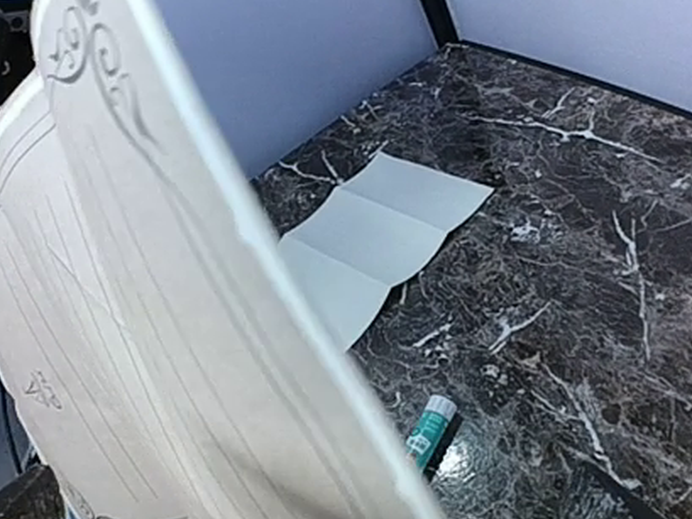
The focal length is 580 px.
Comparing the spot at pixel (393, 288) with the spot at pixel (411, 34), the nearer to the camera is the spot at pixel (393, 288).
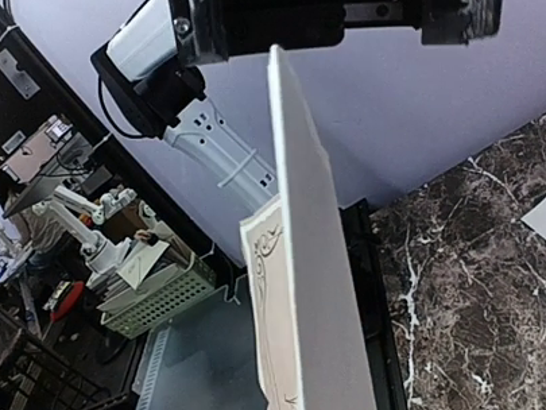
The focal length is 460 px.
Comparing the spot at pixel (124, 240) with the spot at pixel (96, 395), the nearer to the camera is the spot at pixel (124, 240).
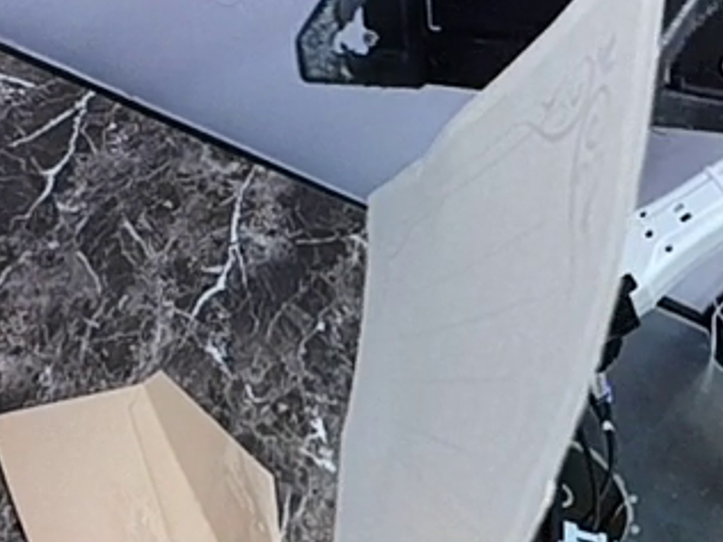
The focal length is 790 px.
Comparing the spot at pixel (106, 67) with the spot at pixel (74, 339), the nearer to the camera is the spot at pixel (74, 339).
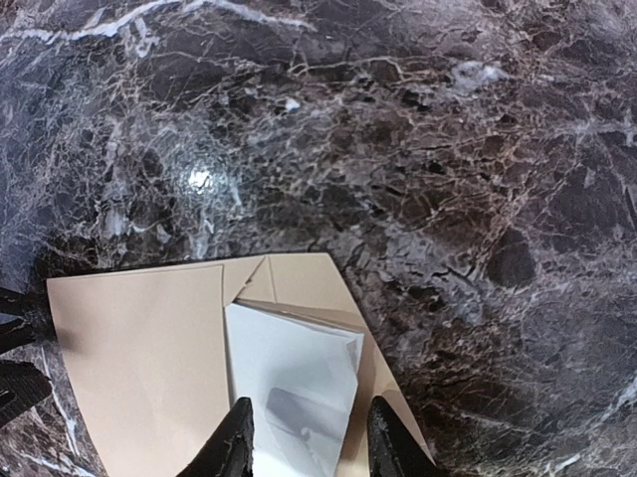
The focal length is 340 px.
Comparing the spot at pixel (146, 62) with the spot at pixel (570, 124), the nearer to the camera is the spot at pixel (570, 124).
